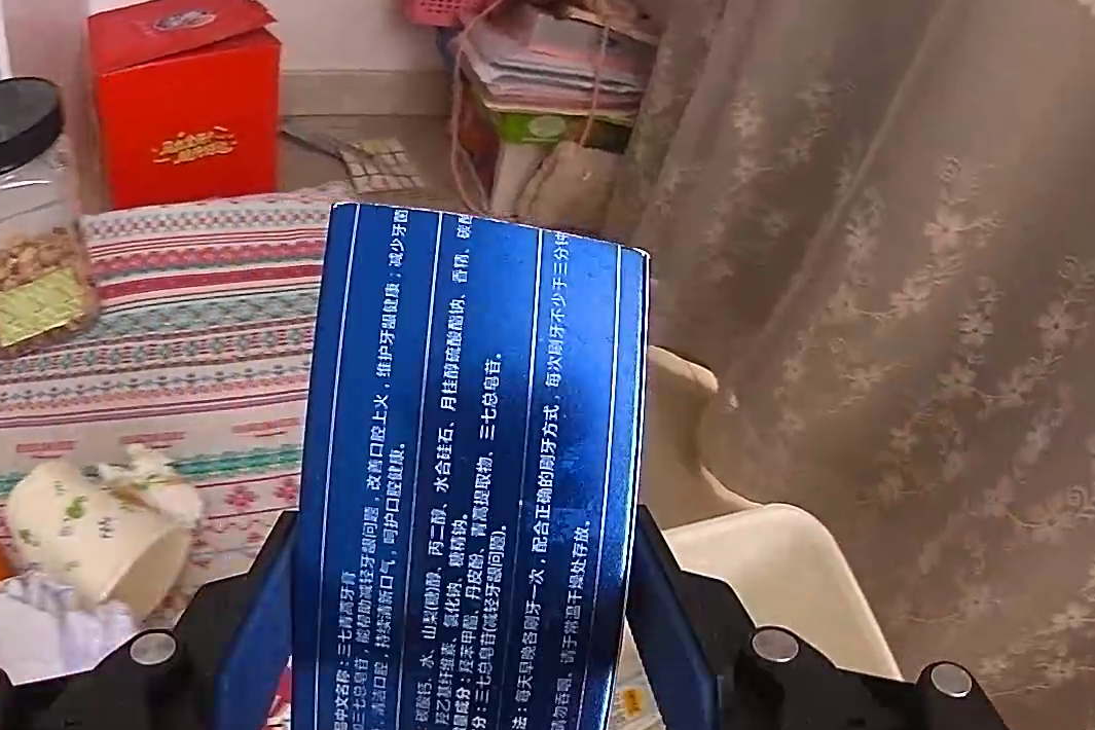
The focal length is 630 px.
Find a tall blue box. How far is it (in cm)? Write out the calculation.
Pixel: (477, 502)
Edges: (298, 503), (633, 546)
Size in the image = √((633 - 298)² + (546 - 503)²) = 338 px
Actual size ≈ 5.8 cm
Distance = focal length × actual size / size in the image = 630 × 5.8 / 338 = 10.8 cm
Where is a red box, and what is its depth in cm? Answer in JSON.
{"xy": [185, 101], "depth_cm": 72.8}
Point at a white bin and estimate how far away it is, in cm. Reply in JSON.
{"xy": [786, 574], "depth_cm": 39.8}
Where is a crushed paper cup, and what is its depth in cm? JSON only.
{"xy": [109, 532], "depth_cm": 25.0}
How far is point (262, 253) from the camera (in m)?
0.466
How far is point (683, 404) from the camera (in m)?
0.792
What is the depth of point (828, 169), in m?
0.567
